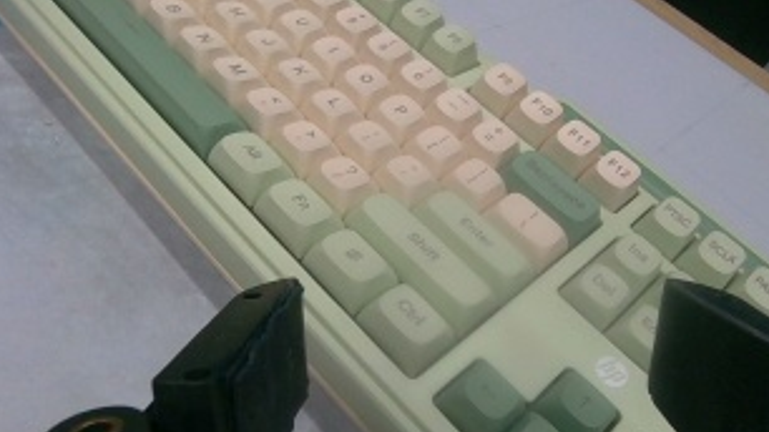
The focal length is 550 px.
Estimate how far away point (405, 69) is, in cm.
20.3
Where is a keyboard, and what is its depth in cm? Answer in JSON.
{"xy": [360, 159], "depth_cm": 17.8}
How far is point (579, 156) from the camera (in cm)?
19.8
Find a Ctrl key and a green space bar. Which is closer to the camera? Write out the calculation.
Ctrl key: pixel (403, 320), depth ≈ 14.5 cm
Green space bar: pixel (184, 99), depth ≈ 17.0 cm
Depths: 14.5 < 17.0
Closer: Ctrl key
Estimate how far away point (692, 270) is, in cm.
18.8
